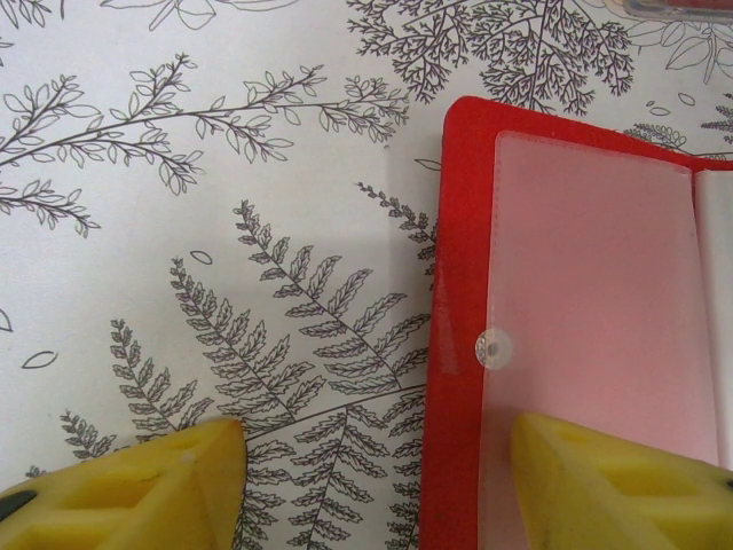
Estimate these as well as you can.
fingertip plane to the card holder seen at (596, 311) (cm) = 2.2
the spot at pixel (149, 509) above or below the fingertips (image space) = below
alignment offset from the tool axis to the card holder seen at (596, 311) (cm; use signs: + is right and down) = (+5.1, -1.9)
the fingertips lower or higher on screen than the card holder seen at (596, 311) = lower
